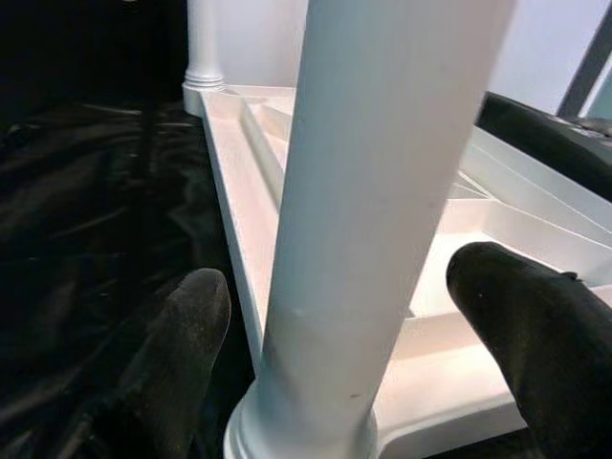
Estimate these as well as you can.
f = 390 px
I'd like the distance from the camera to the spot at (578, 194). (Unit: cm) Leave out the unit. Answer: 36.1
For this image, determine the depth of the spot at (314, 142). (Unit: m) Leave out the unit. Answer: 0.079
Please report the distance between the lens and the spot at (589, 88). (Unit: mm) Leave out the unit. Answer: 793
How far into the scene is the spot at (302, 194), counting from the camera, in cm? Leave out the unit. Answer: 8.5
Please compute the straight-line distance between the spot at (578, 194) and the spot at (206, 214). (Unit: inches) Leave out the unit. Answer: 13.3
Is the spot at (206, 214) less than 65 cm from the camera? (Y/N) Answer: Y
